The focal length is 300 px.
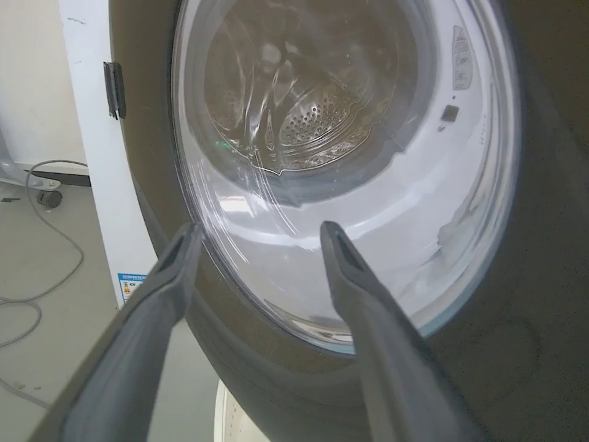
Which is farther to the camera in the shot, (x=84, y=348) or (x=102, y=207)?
(x=84, y=348)

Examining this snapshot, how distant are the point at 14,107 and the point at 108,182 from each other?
0.722 meters

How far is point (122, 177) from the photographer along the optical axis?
1.355ft

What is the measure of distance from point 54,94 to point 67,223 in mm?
377

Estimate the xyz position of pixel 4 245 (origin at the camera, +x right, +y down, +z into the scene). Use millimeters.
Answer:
(-756, 65, 696)

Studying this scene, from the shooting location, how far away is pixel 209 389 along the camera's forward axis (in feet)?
1.725

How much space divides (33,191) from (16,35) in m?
0.448

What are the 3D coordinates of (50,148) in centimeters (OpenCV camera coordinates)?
(-77.7, -23.2, 86.6)

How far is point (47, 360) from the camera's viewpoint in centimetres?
50.4

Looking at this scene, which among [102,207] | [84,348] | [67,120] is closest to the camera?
[102,207]

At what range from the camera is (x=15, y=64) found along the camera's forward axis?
717mm

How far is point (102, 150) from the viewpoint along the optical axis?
38.5 cm

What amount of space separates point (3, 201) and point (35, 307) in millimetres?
502

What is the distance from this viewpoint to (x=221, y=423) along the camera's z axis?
342 mm

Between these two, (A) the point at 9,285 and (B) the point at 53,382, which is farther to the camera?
(A) the point at 9,285

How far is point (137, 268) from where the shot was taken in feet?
1.698

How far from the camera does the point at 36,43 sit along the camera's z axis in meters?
0.698

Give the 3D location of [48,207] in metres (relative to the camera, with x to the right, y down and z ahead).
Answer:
(-0.750, -0.039, 0.832)

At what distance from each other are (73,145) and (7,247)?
0.358 metres

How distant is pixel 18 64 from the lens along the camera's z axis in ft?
2.355

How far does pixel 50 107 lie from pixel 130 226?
0.661 m

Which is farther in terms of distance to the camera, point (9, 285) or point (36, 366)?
point (9, 285)

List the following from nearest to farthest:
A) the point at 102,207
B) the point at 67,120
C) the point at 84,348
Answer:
the point at 102,207 → the point at 84,348 → the point at 67,120
